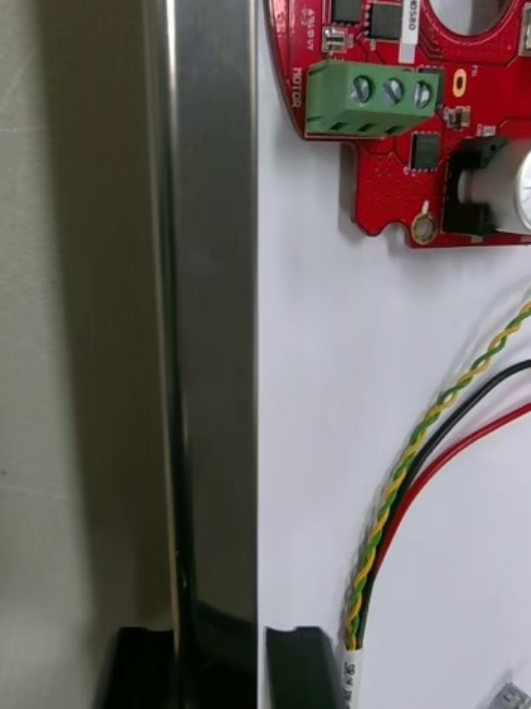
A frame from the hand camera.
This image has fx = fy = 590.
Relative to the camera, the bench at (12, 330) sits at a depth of 8.5 centimetres.
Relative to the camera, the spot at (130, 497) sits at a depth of 10.4 centimetres.
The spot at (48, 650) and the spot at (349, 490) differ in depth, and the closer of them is the spot at (48, 650).
